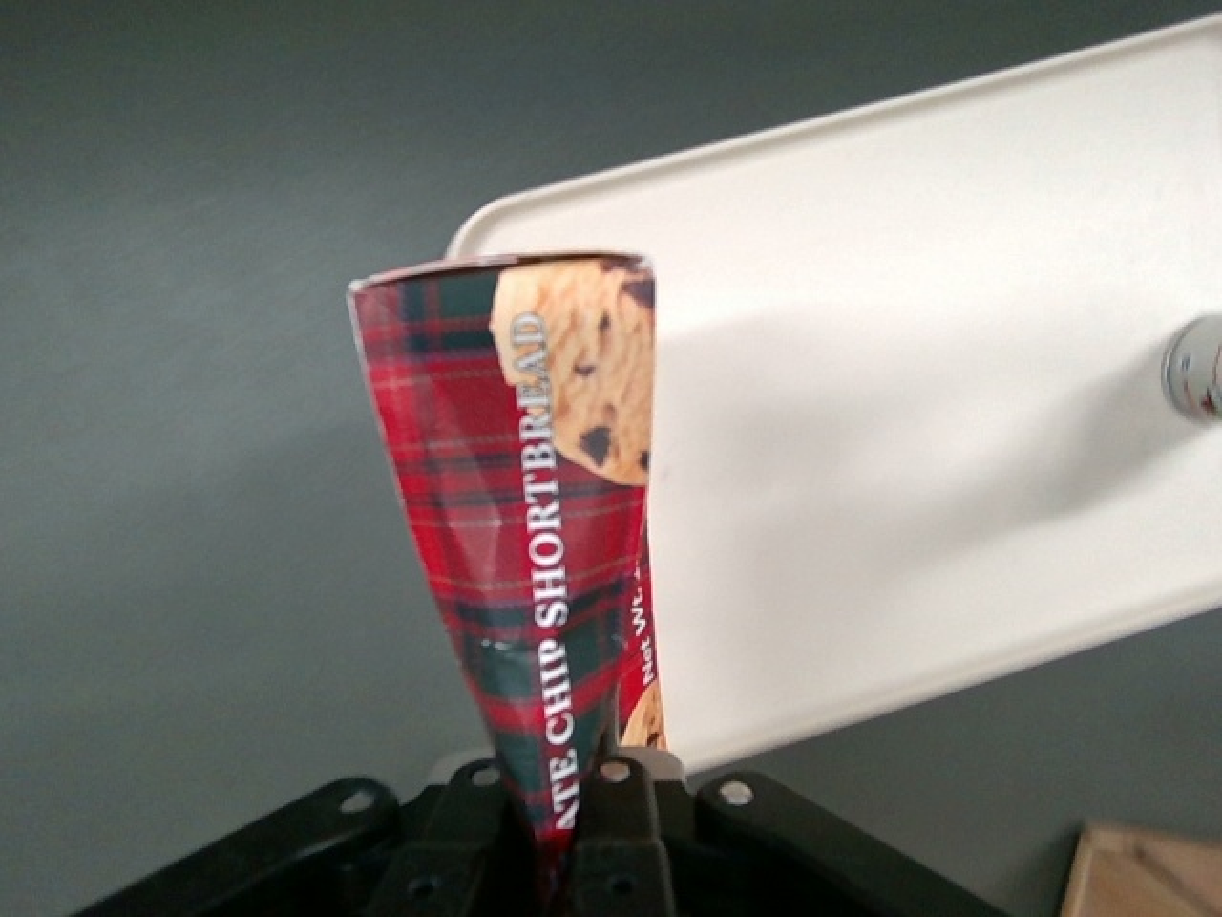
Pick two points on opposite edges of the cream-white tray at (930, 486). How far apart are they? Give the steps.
True size ≈ 27.2 cm
Opposite edges: (831, 118), (974, 681)
Size in the image = √((974 - 831)² + (681 - 118)²) = 581 px
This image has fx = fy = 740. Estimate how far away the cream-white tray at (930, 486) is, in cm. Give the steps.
Distance = focal length · true size / size in the image = 740 · 27.2 / 581 = 34.6 cm
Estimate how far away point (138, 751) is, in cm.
32.6
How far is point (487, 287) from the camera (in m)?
0.091
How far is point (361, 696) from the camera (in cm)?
33.3
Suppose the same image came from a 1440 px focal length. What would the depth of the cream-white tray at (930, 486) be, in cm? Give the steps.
Distance = focal length · true size / size in the image = 1440 · 27.2 / 581 = 67.4 cm
